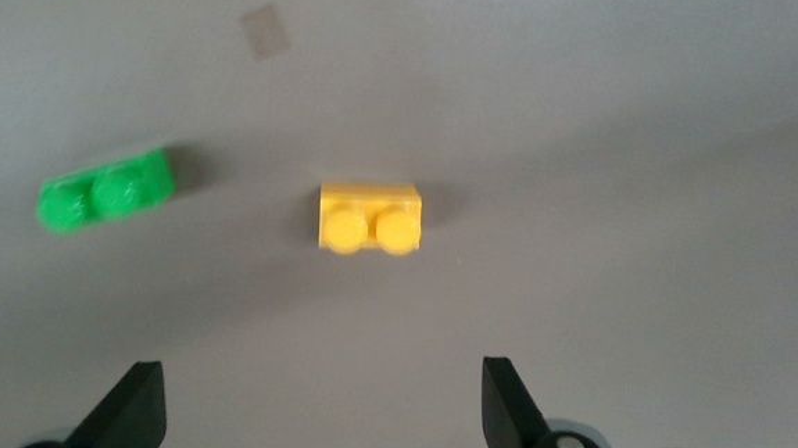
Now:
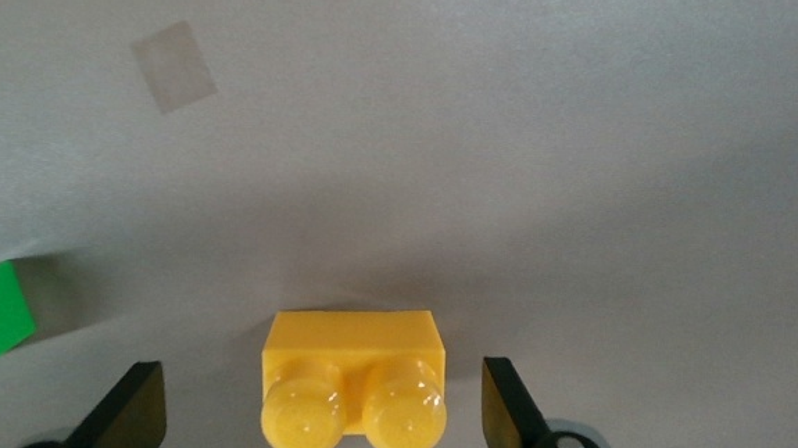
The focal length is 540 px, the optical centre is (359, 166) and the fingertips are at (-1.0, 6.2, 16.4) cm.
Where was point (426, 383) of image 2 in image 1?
[410, 216]
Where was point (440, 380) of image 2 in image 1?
[417, 216]
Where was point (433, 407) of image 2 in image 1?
[413, 226]
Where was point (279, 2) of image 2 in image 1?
out of view
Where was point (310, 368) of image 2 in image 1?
[346, 207]
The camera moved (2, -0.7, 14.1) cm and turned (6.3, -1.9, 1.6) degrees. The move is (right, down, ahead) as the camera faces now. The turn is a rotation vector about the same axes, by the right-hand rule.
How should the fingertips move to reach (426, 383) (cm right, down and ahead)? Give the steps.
Same point in image 1: (410, 216)
Lens distortion: small
Corrected for the turn = (410, 216) rotated by (-6.3, 1.9, -1.6) degrees = (431, 275)
Parallax in y = 275 − 383 = -108 px
Pixels from centre = 275 − 166 = 109 px
Depth = (focal length × move down − pixels from centre × move ahead) ÷ parallax = (540 × (-0.7) − 109 × 14.1) ÷ (-108) = (-378 − 1536.9) ÷ (-108) = -1914.9 ÷ (-108) = 17.7 cm
Right of the camera = (x − centre x) × depth ÷ focal length = (426 − 359) × 17.7 ÷ 540 = 2.2 cm
Down from the camera = (y − centre y) × depth ÷ focal length = (383 − 166) × 17.7 ÷ 540 = 7.1 cm
From the fingertips = (right, down, depth) − fingertips = (2.2, 7.1, 17.7) − (-1.0, 6.2, 16.4) = (3.2, 0.9, 1.3) cm
Between the fingers? maybe
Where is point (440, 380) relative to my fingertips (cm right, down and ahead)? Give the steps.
Same point in image 1: (417, 216)
Lens distortion: small
Corrected for the turn = (417, 216) rotated by (-6.3, 1.9, -1.6) degrees = (439, 275)
Parallax in y = 275 − 380 = -105 px
Pixels from centre = 275 − 166 = 109 px
Depth = (focal length × move down − pixels from centre × move ahead) ÷ parallax = (540 × (-0.7) − 109 × 14.1) ÷ (-105) = (-378 − 1536.9) ÷ (-105) = -1914.9 ÷ (-105) = 18.2 cm
Right of the camera = (x − centre x) × depth ÷ focal length = (440 − 359) × 18.2 ÷ 540 = 2.7 cm
Down from the camera = (y − centre y) × depth ÷ focal length = (380 − 166) × 18.2 ÷ 540 = 7.2 cm
From the fingertips = (right, down, depth) − fingertips = (2.7, 7.2, 18.2) − (-1.0, 6.2, 16.4) = (3.7, 1.0, 1.8) cm
Between the fingers? no
